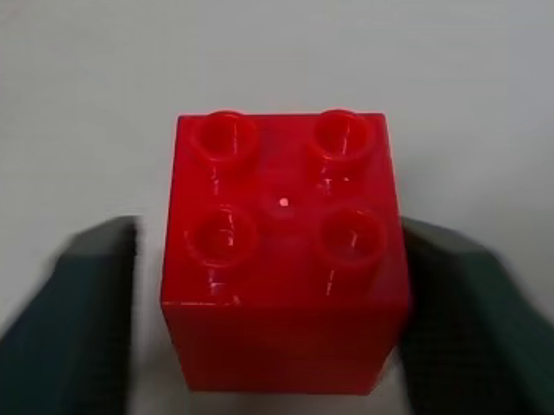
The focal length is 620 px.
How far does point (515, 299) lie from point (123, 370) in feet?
0.165

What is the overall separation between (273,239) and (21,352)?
0.036m

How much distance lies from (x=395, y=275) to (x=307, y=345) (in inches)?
0.65

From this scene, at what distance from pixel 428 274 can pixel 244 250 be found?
24 mm

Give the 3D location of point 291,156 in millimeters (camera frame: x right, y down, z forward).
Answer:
(2, -8, 92)

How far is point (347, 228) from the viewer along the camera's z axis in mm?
85

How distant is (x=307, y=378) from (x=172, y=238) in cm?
3.0

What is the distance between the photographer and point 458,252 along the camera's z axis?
0.083 metres

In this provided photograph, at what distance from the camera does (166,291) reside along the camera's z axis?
0.082m

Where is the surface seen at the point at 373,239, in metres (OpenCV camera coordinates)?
(0.012, 0.004, 0.083)

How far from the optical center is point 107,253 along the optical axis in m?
0.082

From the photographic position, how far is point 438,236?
9.2 cm

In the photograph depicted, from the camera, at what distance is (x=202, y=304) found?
0.270 ft

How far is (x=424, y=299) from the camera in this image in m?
0.087

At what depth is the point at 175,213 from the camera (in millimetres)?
88

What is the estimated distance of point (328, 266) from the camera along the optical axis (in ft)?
0.267

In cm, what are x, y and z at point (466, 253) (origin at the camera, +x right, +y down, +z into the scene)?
(2.4, 0.6, 8.3)
